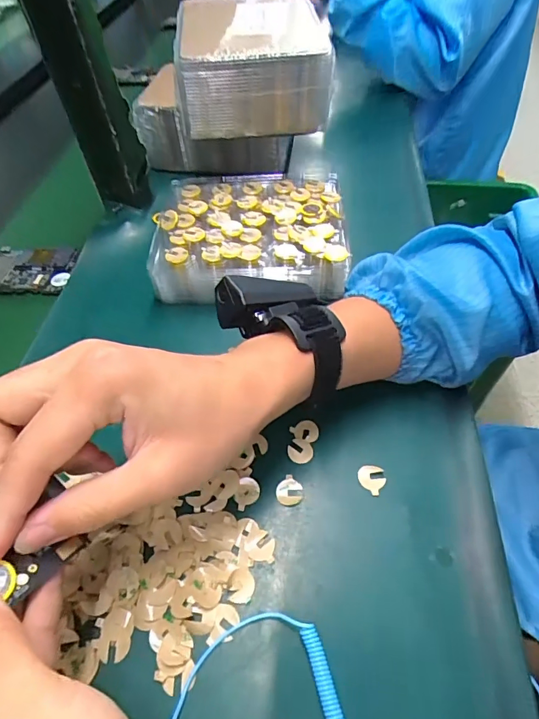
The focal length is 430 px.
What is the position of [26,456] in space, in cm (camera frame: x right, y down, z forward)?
(-9.9, 3.9, 17.5)

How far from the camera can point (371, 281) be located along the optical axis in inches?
11.82

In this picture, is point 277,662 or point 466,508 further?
point 466,508

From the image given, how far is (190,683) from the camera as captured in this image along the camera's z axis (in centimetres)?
22.0

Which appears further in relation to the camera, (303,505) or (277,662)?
(303,505)

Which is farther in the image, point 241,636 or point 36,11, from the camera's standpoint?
point 36,11

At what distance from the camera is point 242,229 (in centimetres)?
38.3

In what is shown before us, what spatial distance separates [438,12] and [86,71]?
1.552 feet

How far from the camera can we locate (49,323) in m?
0.410

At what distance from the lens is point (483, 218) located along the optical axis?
0.793 m

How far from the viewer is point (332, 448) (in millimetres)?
300

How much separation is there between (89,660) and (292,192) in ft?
1.277

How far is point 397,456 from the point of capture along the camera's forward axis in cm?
29.3

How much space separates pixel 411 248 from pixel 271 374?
190 millimetres

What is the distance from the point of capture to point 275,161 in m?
0.507

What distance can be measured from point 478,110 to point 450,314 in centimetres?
67.1

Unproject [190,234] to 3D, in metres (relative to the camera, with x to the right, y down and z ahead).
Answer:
(-0.070, -0.111, 0.380)

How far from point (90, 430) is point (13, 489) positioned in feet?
0.121

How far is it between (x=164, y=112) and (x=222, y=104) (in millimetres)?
112

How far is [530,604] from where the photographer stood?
1.202 ft

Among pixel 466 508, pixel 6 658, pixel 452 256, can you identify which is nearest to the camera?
pixel 6 658

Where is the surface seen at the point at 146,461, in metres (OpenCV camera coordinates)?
(-0.055, 0.046, 0.193)

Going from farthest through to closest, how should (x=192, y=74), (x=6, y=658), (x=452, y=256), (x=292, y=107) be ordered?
(x=292, y=107) → (x=192, y=74) → (x=452, y=256) → (x=6, y=658)
